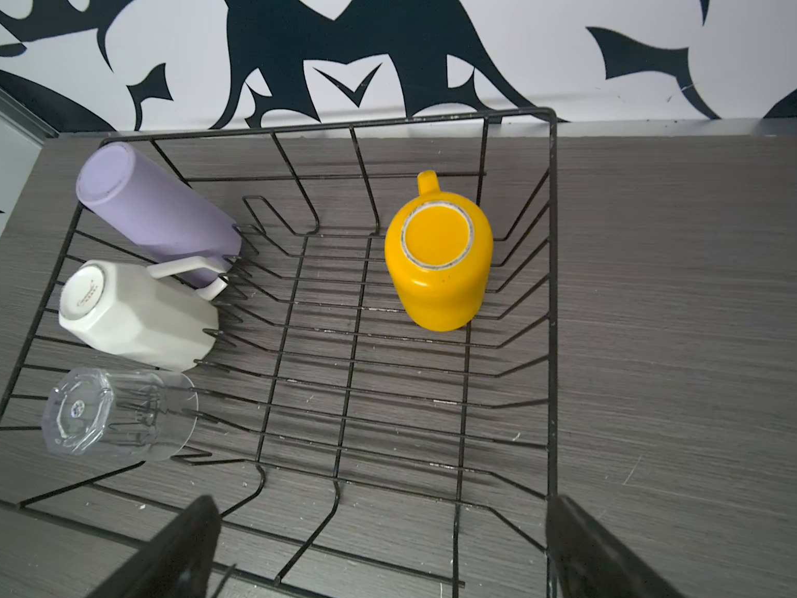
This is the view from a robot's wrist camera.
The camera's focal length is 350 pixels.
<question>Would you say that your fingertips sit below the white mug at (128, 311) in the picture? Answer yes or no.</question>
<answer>Yes</answer>
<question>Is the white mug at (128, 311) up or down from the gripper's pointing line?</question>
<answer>Down</answer>
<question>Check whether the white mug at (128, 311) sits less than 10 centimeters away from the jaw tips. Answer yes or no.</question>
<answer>No</answer>
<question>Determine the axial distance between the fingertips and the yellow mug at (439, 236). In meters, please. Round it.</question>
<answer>0.18 meters</answer>
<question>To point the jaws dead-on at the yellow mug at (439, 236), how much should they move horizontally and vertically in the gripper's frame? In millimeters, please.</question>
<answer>34 millimeters to the right, then 23 millimeters up</answer>
